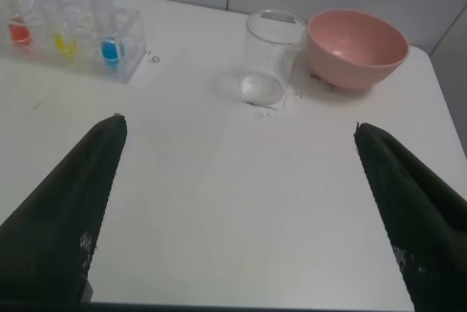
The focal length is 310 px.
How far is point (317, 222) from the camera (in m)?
0.343
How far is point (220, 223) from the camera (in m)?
0.334
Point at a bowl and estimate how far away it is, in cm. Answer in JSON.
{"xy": [357, 47], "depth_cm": 50.7}
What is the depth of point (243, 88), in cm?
46.9
